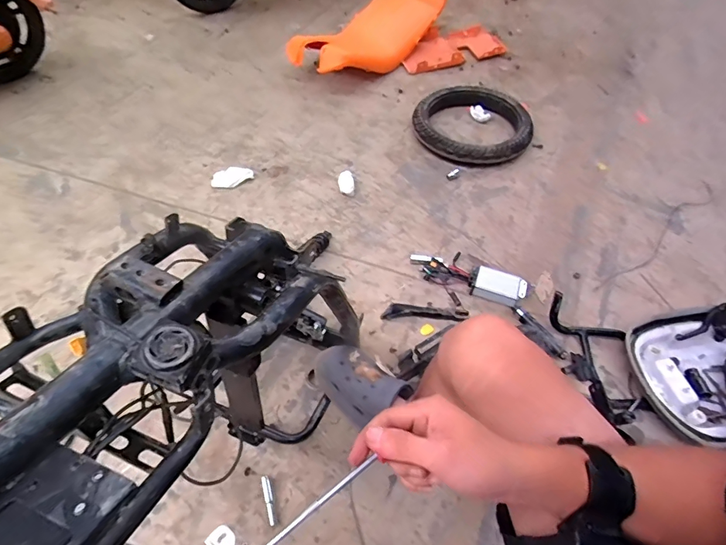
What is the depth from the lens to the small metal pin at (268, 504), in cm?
75.2
